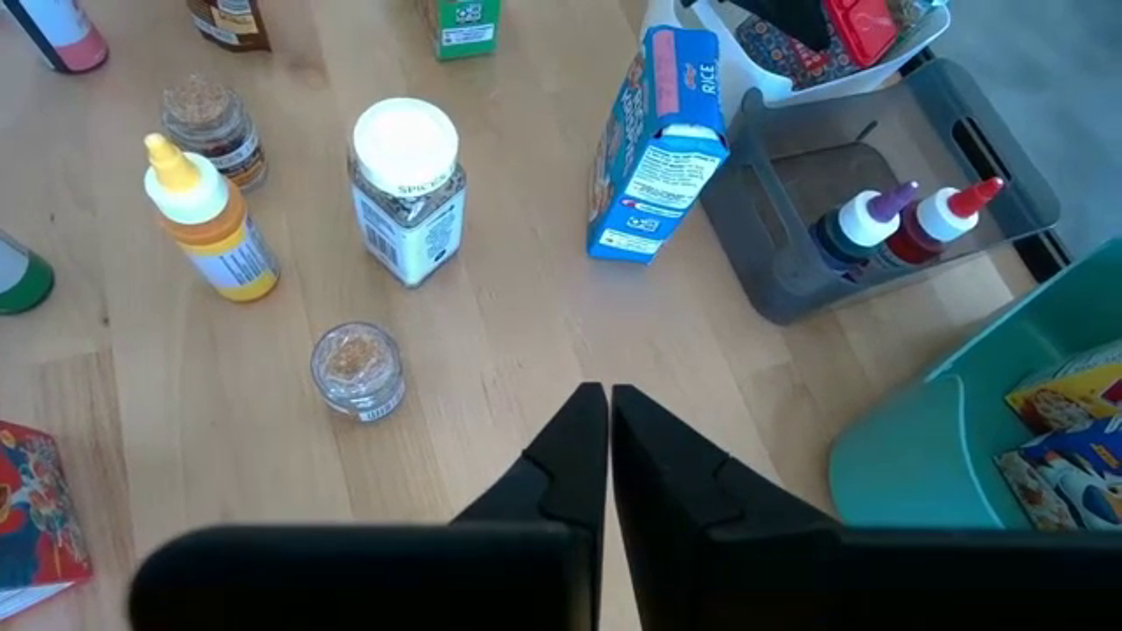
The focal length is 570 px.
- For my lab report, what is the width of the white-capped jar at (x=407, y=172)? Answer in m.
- roughly 0.052 metres
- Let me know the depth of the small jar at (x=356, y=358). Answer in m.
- roughly 0.258 metres
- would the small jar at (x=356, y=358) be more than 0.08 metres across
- no
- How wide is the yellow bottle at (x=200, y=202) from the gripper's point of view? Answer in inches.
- roughly 1.3 inches
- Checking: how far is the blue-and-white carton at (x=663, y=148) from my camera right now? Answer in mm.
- roughly 264 millimetres
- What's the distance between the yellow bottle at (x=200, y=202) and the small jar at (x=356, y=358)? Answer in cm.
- roughly 9.1 centimetres
